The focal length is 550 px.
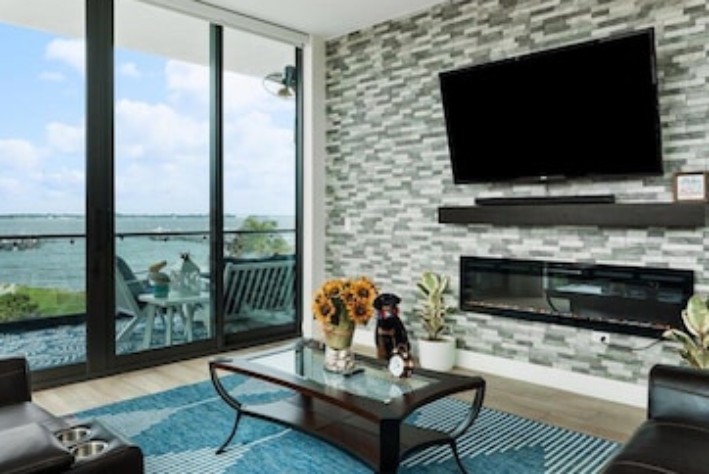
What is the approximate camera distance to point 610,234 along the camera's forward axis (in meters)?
3.55

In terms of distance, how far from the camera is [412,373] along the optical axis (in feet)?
8.40

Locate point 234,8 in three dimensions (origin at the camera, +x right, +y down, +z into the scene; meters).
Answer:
(-0.99, -1.88, 4.46)

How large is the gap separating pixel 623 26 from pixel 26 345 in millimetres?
4782

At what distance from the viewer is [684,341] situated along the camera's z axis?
3.10 metres

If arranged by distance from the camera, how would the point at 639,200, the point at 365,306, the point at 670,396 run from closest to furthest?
the point at 670,396, the point at 365,306, the point at 639,200

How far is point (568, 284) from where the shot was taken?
3751 mm

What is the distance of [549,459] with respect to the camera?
2670mm

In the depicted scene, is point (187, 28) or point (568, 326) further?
point (187, 28)

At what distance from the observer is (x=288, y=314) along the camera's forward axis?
522 cm

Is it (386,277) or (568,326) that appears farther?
(386,277)

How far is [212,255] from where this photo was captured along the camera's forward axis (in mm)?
4593

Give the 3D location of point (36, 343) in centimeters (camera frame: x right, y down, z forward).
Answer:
(-246, 82, 426)

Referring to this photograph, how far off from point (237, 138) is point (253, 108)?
1.17 ft

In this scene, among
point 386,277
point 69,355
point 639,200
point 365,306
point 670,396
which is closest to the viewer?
point 670,396

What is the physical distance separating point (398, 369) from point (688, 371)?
3.65 ft

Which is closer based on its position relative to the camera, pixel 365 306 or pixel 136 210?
pixel 365 306

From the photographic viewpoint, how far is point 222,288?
15.3 feet

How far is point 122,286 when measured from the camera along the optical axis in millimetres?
4333

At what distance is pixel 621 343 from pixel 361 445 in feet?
6.64

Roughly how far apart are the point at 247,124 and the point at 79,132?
1.42 m

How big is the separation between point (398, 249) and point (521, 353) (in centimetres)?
132

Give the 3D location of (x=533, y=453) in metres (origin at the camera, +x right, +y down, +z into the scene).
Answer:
(0.86, 1.04, 2.73)
